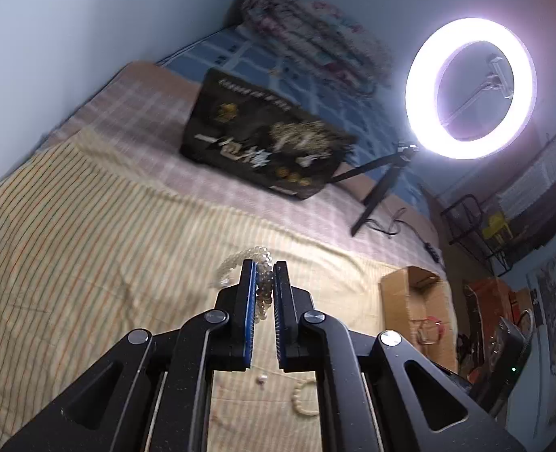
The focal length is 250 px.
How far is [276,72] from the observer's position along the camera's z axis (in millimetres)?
745

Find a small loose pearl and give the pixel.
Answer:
(261,379)

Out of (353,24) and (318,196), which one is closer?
(318,196)

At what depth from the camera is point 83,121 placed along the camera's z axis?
26.4 centimetres

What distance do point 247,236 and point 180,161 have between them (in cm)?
14.8

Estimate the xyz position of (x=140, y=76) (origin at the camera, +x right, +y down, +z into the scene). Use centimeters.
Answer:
(-26.5, -28.5, 36.4)

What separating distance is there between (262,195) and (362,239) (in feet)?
0.73

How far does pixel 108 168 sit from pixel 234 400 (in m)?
0.32

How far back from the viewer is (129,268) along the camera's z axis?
0.23 metres

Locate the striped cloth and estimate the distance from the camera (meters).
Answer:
[80, 256], 0.199 meters

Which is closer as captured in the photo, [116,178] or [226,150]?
[116,178]

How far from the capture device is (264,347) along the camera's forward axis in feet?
0.89

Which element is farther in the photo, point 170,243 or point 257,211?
point 257,211

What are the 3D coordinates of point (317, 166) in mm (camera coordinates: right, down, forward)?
(62, -91, 376)

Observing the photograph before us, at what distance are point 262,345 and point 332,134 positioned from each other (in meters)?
0.29

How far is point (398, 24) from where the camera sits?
39.95 inches

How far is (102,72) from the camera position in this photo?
11.36 inches

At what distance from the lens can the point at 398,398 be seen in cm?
4.8

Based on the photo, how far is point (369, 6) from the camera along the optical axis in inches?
37.62

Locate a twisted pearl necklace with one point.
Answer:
[262, 288]
